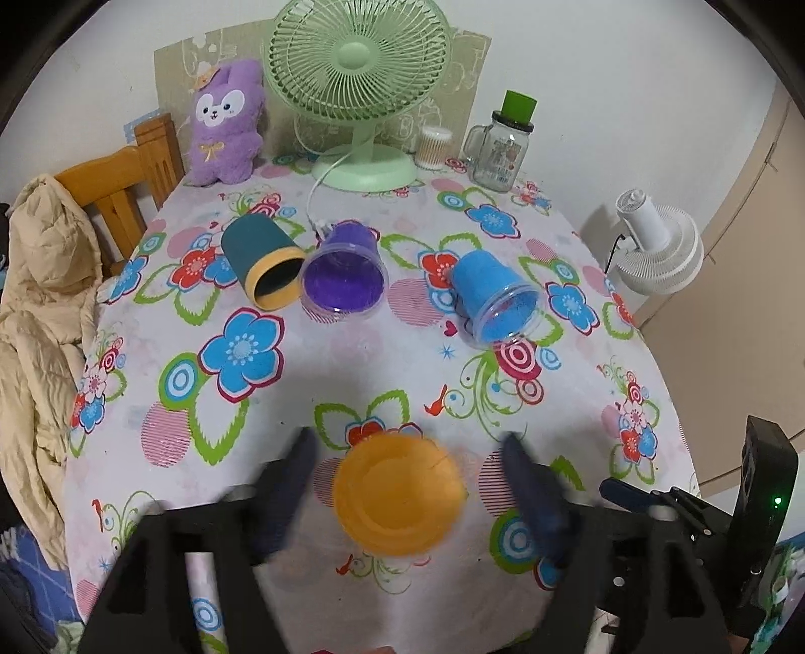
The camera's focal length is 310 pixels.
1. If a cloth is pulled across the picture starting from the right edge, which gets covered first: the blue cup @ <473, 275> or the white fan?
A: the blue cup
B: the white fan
B
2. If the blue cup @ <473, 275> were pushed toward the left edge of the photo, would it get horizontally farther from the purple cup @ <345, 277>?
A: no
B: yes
A
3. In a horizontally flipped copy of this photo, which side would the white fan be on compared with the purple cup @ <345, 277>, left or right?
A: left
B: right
A
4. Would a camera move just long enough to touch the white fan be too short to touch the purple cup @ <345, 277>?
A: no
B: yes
A
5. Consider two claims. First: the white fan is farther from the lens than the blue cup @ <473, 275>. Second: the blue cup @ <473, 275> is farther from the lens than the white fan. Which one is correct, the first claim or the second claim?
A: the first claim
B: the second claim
A
